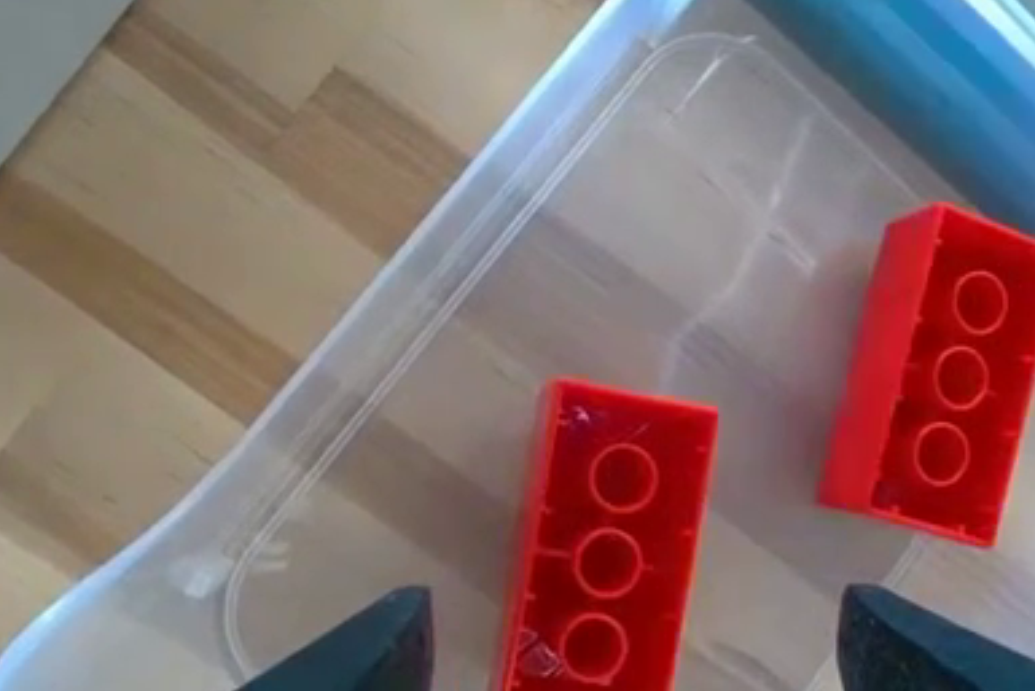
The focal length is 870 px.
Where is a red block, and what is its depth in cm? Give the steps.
Pixel: (966, 278)
Edge pixels: (904, 524), (981, 219)
Span in the image = sqrt((981 - 904)**2 + (524 - 219)**2) = 315 px
Physical span ~ 6.4 cm
Distance = focal length * physical span / span in the image = 870 * 6.4 / 315 = 17.7 cm
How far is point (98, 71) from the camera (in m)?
0.17
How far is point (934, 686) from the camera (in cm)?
8.3
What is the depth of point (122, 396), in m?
0.17
